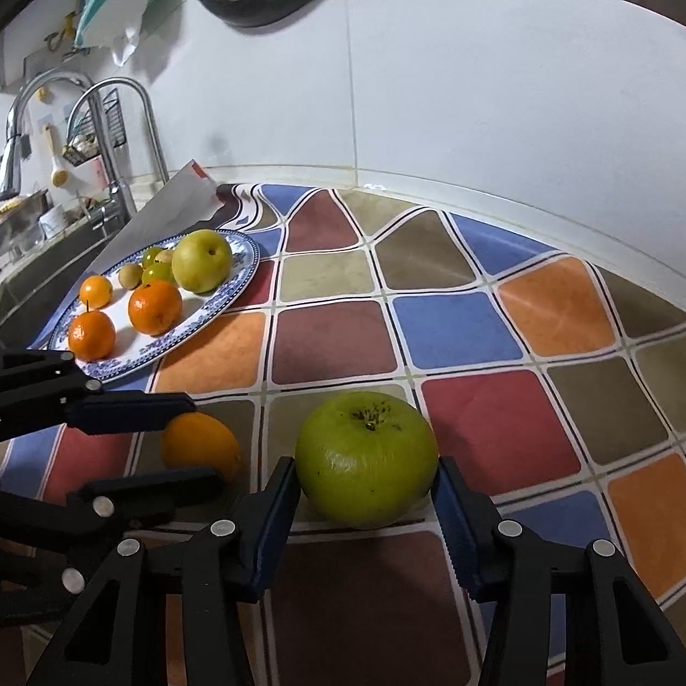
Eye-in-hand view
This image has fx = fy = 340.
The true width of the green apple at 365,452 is 47 mm.
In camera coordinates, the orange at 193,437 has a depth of 118 mm.
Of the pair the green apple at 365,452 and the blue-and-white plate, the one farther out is the blue-and-white plate.
